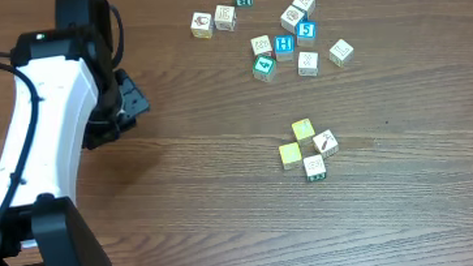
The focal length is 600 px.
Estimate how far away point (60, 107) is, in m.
0.53
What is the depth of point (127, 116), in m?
0.76
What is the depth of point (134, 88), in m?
0.77
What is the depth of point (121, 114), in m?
0.75
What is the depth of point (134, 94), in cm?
77.2
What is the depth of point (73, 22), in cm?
65.6
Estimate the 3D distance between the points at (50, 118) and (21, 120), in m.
0.03
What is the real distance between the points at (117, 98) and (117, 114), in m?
0.03
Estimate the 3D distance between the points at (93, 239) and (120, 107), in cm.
28.5
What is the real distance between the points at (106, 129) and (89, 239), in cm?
30.6
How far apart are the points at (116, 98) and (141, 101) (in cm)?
6.7
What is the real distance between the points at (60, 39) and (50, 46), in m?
0.01
